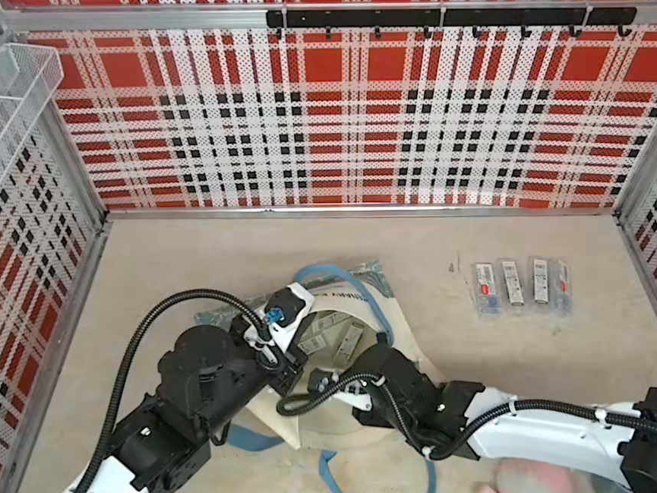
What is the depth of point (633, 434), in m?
0.476
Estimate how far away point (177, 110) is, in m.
1.078
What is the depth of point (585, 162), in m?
1.182
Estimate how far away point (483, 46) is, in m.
0.981
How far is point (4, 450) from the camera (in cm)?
94.0
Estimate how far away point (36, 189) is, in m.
1.048
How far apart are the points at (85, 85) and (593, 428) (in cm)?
100.3
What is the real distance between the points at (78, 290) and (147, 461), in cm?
74.5
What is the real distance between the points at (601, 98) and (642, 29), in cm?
14.2
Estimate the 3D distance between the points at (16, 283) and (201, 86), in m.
0.484
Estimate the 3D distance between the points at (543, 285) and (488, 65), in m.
0.429
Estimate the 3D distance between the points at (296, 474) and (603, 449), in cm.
52.1
